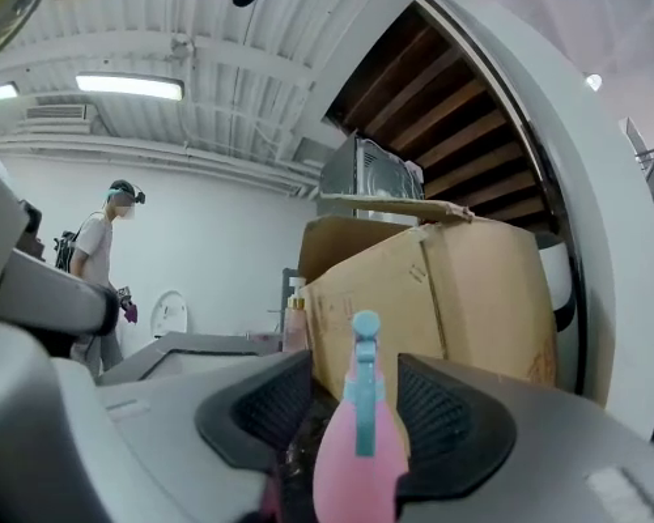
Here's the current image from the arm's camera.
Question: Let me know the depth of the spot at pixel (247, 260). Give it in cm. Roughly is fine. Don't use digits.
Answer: Two hundred forty-four centimetres.

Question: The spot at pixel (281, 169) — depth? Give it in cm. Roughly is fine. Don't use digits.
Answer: Two hundred thirty-five centimetres.

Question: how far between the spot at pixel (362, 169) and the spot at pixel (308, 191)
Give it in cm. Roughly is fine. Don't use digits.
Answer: One hundred ninety-five centimetres.

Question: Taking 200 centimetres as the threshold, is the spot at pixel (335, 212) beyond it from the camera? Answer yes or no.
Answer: No.

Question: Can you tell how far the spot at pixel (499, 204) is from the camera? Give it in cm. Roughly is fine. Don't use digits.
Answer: One hundred thirty-eight centimetres.

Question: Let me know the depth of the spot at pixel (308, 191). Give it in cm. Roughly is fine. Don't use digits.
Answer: Two hundred seventy-seven centimetres.

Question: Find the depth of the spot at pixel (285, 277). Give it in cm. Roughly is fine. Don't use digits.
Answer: Two hundred fifty centimetres.

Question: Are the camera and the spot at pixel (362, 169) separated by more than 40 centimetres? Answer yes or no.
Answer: Yes.

